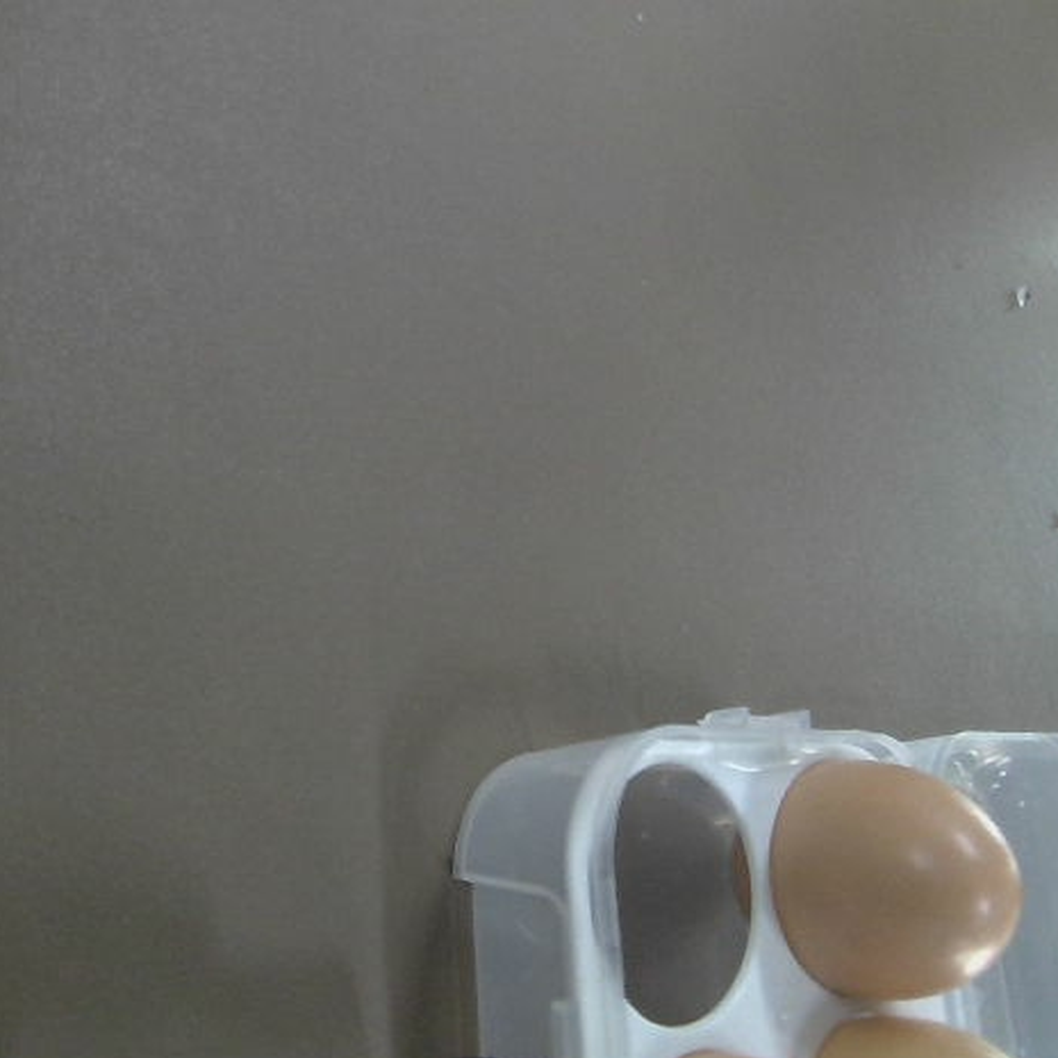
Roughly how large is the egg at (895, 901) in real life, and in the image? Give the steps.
True size ≈ 4.0 cm
Endpoints: (895, 765), (895, 997)
Size in the image = 997 − 765 = 232 px
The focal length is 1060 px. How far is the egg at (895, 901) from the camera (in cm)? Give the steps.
Depth = focal length × true size ÷ size in the image = 1060 × 4.0 ÷ 232 = 18.3 cm
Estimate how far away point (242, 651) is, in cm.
17.3
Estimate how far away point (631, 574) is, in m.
0.236
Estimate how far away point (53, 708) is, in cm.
15.3
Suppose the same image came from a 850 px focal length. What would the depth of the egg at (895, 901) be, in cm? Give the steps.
Depth = focal length × true size ÷ size in the image = 850 × 4.0 ÷ 232 = 14.7 cm
